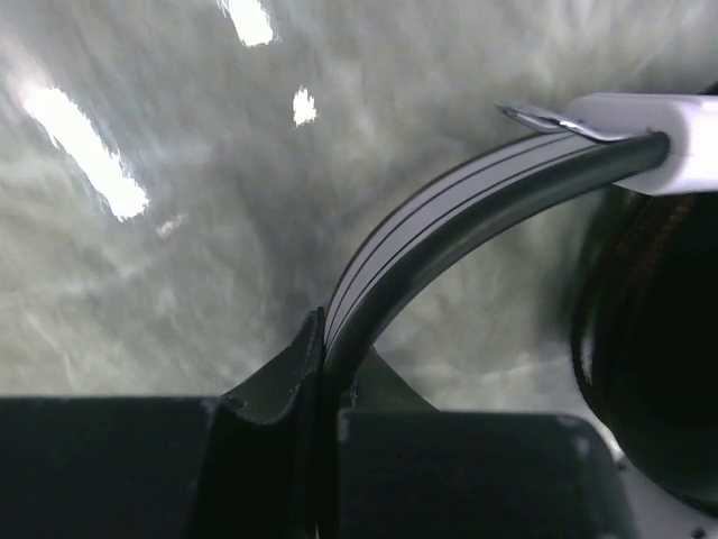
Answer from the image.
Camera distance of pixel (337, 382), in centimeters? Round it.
It's roughly 9 cm from the lens.

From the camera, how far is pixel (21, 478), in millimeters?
Approximately 30 mm.

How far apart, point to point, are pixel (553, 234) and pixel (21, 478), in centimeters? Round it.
Roughly 17 cm in a straight line.

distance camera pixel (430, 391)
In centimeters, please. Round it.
Looks like 18 cm.

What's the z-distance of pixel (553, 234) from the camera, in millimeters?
Depth: 164 mm.

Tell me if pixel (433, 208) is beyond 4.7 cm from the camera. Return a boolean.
True

